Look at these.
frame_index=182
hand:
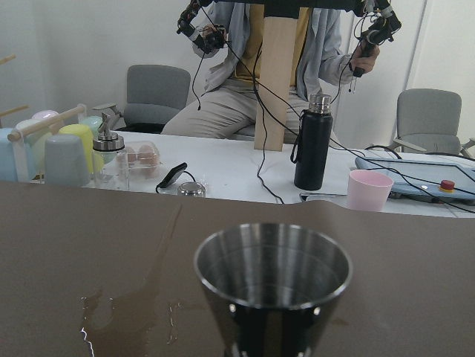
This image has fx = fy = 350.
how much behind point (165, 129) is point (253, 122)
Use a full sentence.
Depth-wise, point (253, 122) exceeds point (165, 129) by 0.22 m.
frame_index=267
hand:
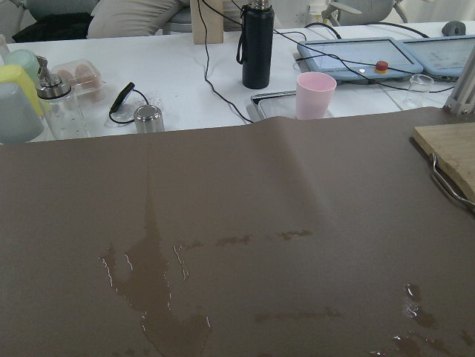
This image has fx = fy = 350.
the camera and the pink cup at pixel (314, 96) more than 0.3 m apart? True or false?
true
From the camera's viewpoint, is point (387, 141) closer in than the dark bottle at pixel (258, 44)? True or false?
true
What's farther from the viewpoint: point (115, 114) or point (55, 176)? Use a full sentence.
Of point (115, 114) and point (55, 176), the camera is farther from point (115, 114).
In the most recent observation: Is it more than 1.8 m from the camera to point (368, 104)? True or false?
false
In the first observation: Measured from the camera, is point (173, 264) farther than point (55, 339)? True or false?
true
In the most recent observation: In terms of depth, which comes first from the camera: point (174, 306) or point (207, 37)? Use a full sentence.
Comparing how far point (174, 306) and point (207, 37) are from the camera, the nearer is point (174, 306).
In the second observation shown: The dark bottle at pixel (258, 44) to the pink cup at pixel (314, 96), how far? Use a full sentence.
The distance separating the dark bottle at pixel (258, 44) and the pink cup at pixel (314, 96) is roughly 0.25 m.
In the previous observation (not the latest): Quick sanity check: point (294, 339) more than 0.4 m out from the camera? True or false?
false
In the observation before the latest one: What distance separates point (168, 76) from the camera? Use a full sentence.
Looking through the camera, point (168, 76) is about 2.21 m away.
